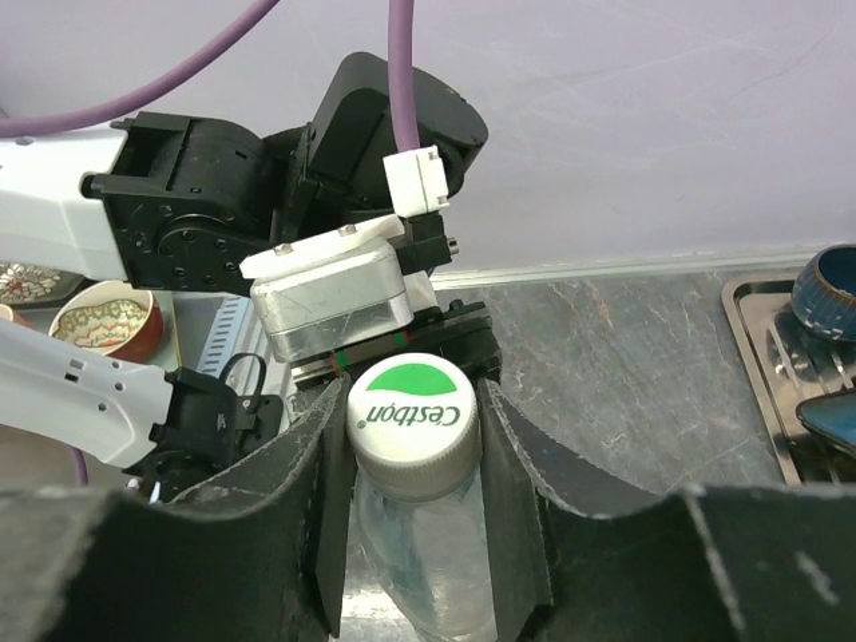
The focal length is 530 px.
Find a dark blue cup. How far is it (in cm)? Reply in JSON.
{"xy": [824, 286], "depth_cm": 47.4}
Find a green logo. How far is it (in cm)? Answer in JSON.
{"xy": [420, 380], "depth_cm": 13.3}
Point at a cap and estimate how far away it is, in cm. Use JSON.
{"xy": [411, 407], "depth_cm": 12.7}
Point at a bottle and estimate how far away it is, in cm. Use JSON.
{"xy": [415, 435], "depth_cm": 12.2}
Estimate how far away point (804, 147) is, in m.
0.54
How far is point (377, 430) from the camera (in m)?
0.12
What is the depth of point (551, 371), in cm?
53.1
